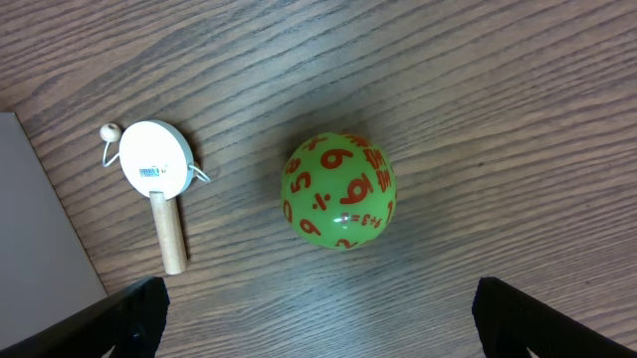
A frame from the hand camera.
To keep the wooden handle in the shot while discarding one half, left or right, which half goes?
right
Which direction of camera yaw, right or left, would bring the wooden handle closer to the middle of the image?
left
